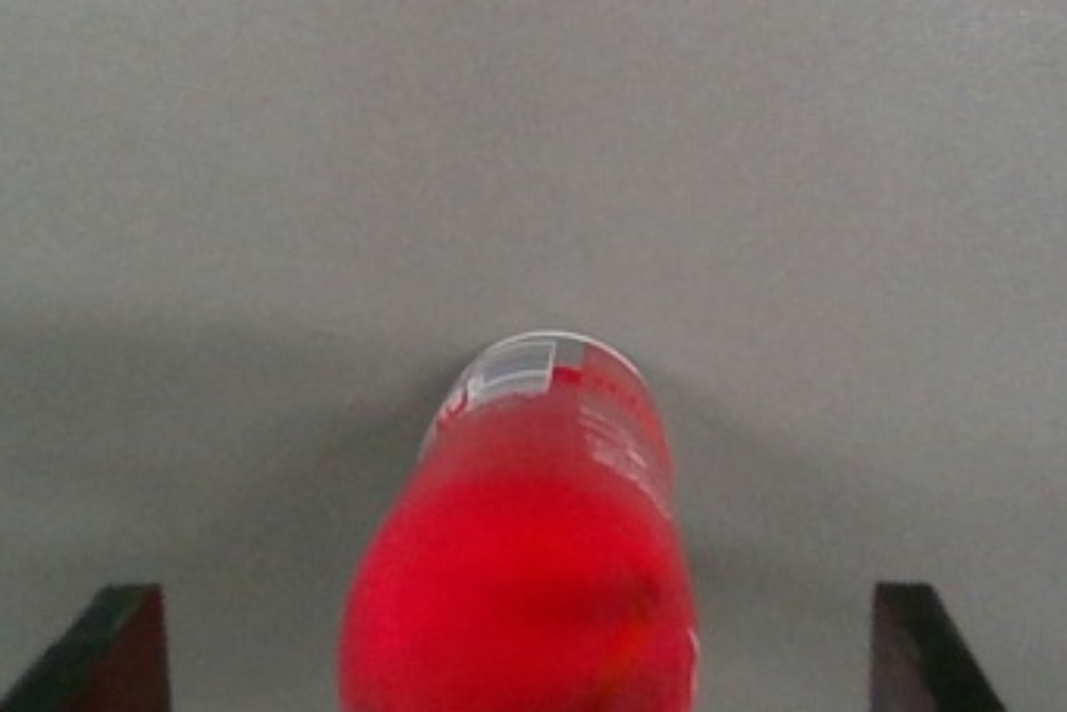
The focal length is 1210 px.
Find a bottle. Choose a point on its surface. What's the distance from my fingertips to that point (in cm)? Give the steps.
Where the fingertips would meet: pixel (507, 607), depth ≈ 15.5 cm
Bottle: pixel (513, 644), depth ≈ 14.9 cm
Ahead = object depth − fingertip depth = 14.9 − 15.5 = -0.6 cm
Right of the fingertips ≈ 0.1 cm
Down from the fingertips ≈ 0.3 cm
Straight-line distance = √(ahead² + right² + down²) = √((-0.6)² + 0.1² + 0.3²) = 0.7 cm
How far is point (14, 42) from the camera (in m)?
0.276
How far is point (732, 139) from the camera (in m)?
0.277
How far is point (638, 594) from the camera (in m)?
0.164
